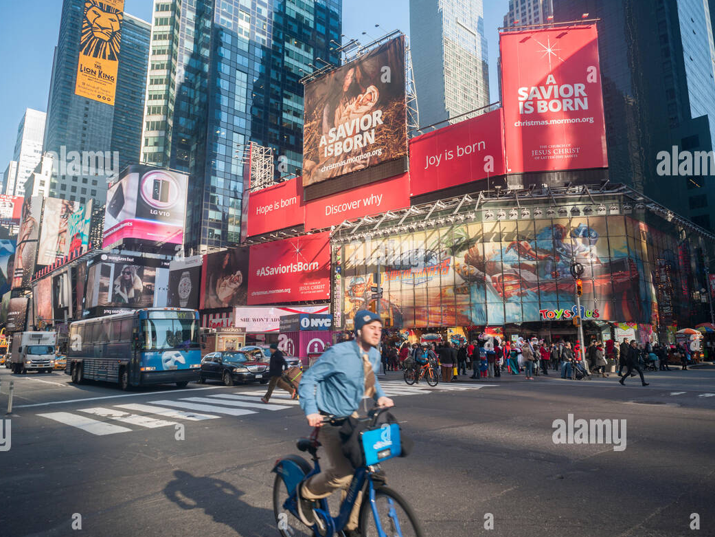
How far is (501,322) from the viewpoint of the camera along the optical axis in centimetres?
3477

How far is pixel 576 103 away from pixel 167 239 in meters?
58.8

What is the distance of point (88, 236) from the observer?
80.2 m

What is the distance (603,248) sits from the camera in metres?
33.8

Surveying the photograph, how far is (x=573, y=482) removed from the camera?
4.90 meters

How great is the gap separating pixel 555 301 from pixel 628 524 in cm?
3308

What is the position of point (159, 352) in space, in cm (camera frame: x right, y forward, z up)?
(-783, 1780, -336)

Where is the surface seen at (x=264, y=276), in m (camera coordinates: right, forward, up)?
(-11.57, 55.49, -1.10)

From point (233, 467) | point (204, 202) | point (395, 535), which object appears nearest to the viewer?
point (395, 535)

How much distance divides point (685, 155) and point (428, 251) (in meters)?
64.9

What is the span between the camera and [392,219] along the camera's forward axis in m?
43.3

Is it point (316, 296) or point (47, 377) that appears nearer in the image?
point (47, 377)

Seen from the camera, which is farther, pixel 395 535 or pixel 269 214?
pixel 269 214

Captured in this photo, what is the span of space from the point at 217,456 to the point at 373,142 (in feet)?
121

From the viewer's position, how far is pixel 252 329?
177 ft

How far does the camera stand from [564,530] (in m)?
3.57

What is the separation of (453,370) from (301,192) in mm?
36418

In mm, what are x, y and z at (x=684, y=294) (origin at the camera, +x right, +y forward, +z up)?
(33076, 41815, -2630)

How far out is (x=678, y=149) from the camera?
248 feet

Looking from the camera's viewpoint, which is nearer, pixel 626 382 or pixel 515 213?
pixel 626 382

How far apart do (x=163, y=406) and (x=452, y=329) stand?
27844 millimetres

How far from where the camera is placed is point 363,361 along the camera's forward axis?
3.59 m

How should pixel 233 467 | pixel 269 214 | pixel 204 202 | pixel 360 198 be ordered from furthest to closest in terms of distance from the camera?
pixel 204 202, pixel 269 214, pixel 360 198, pixel 233 467
